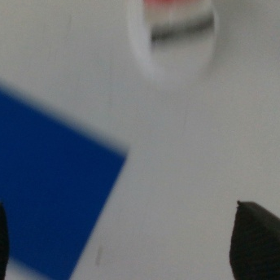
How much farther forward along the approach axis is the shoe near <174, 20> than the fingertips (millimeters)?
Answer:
129 millimeters.
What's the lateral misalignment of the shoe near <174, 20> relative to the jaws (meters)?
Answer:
Right by 0.038 meters.
